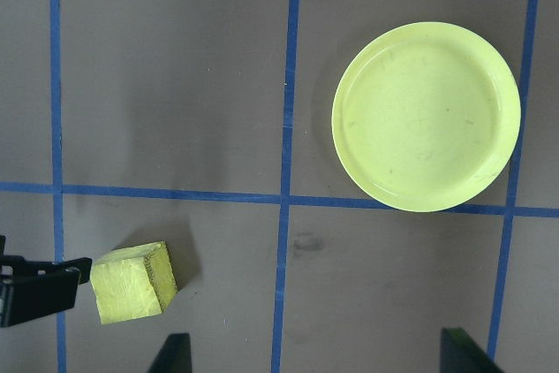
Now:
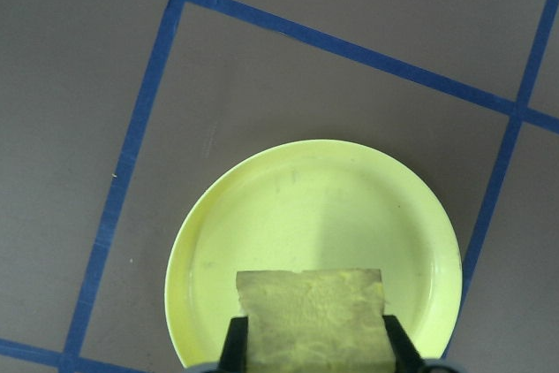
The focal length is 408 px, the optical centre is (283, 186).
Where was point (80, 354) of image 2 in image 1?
[290, 194]
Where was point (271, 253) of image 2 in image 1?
[388, 108]
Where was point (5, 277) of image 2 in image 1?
[240, 158]
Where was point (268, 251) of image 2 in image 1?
[386, 107]
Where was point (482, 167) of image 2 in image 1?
[518, 17]
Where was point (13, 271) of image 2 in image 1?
[243, 153]
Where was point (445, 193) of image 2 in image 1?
[495, 42]
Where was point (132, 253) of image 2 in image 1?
[305, 128]
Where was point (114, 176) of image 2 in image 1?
[285, 84]
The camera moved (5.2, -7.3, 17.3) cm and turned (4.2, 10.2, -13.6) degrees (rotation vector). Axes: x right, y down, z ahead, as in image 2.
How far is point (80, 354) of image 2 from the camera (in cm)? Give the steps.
Same point in image 1: (290, 194)
Lens distortion: small
Without the rotation = (290, 194) rotated by (-4.2, -10.2, 13.6) degrees = (212, 217)
Disparity in y = 217 - 354 = -137 px
Pixels from centre = 217 - 186 = 31 px
Depth = (focal length · move down - pixels from centre · move ahead) / disparity = (408 · (-7.3) - 31 · 17.3) / (-137) = (-2978.4 - 536.3) / (-137) = -3514.7 / (-137) = 25.7 cm
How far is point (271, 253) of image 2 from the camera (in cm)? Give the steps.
Same point in image 1: (388, 108)
Lens distortion: small
Without the rotation = (388, 108) rotated by (-4.2, -10.2, 13.6) degrees = (324, 158)
Disparity in y = 158 - 253 = -95 px
Pixels from centre = 158 - 186 = -28 px
Depth = (focal length · move down - pixels from centre · move ahead) / disparity = (408 · (-7.3) - (-28) · 17.3) / (-95) = (-2978.4 - (-484.4)) / (-95) = -2494 / (-95) = 26.3 cm
